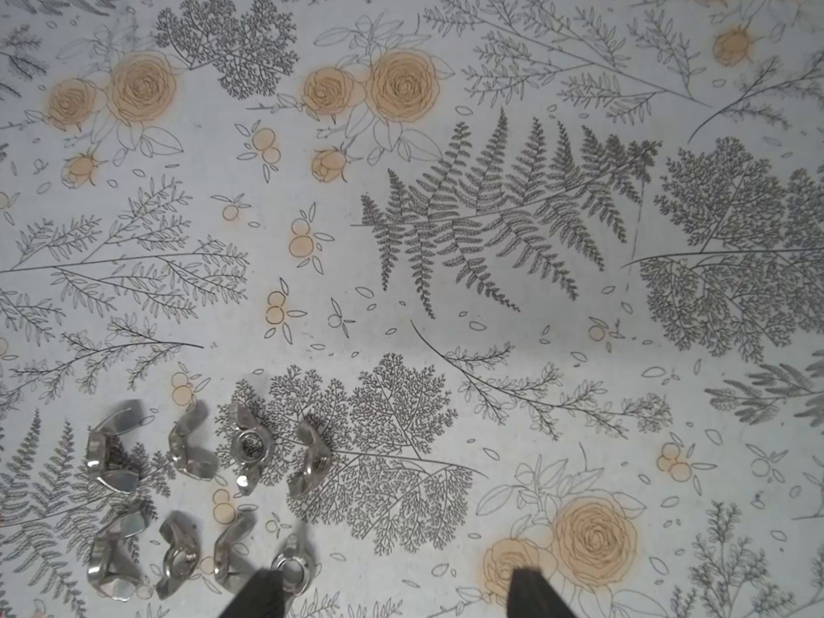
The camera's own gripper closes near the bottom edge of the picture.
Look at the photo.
What side-to-side motion aligns the claw with the silvery metal wing nut @ column 114, row 576?
left: 13.6 cm
If the end effector travels 4 cm straight along where it's pointed, does it stop short of the silvery metal wing nut @ column 114, row 576?
yes
